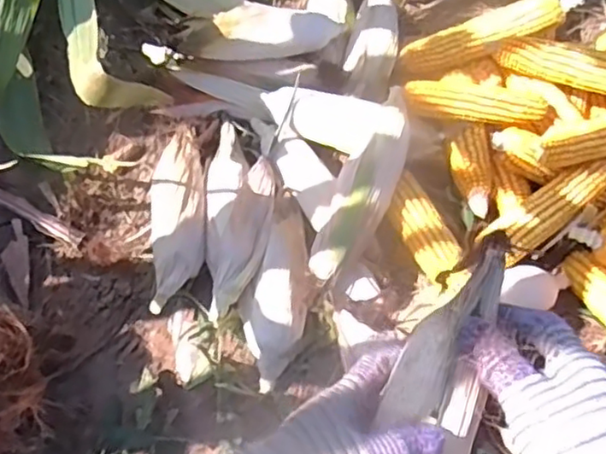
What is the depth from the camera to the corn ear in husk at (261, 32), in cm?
86.7
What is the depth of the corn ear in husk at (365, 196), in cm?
74.4
